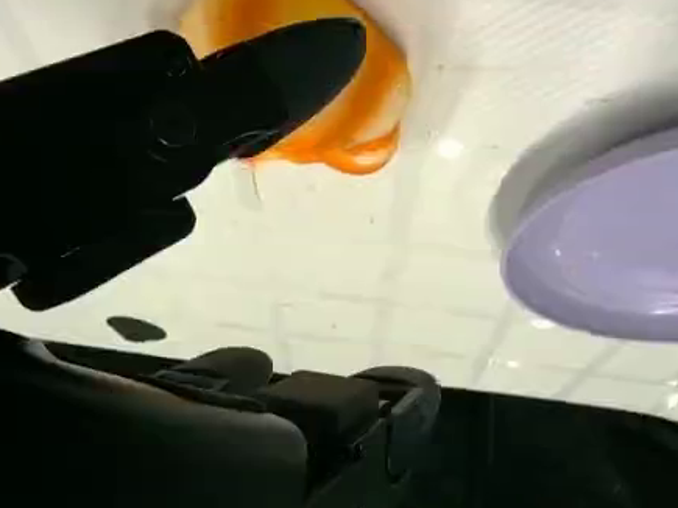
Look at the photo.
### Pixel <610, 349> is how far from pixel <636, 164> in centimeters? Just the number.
25

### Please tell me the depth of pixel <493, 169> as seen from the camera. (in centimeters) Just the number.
29

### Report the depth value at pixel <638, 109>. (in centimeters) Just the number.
25

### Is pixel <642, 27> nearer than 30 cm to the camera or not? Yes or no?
yes

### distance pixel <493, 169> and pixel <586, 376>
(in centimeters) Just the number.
29

